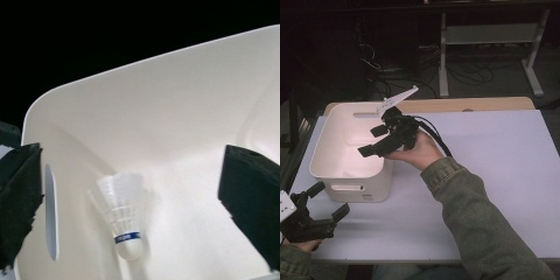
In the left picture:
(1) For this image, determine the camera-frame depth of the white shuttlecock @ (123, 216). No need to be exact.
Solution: It's roughly 27 cm from the lens.
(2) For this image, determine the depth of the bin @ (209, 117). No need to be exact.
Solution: It's roughly 30 cm from the lens.
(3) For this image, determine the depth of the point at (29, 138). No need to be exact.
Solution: It's roughly 20 cm from the lens.
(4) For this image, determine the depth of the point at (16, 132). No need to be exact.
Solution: It's roughly 20 cm from the lens.
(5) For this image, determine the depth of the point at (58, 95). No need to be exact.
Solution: It's roughly 23 cm from the lens.
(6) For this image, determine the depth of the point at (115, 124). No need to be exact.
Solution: It's roughly 27 cm from the lens.
